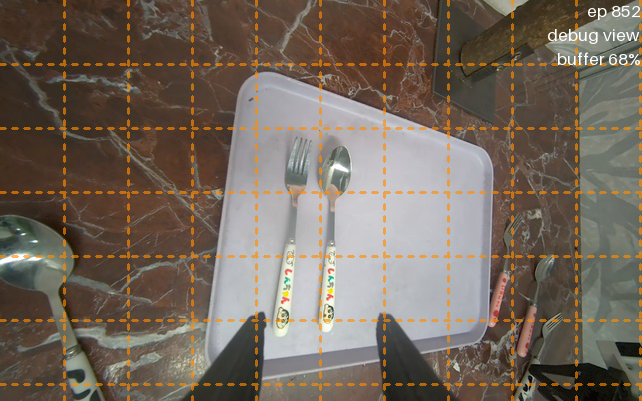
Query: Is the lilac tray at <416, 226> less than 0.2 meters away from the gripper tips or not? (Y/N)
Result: N
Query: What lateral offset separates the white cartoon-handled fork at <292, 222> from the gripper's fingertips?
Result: 0.027 meters left
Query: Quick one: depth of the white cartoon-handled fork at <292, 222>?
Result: approx. 0.229 meters
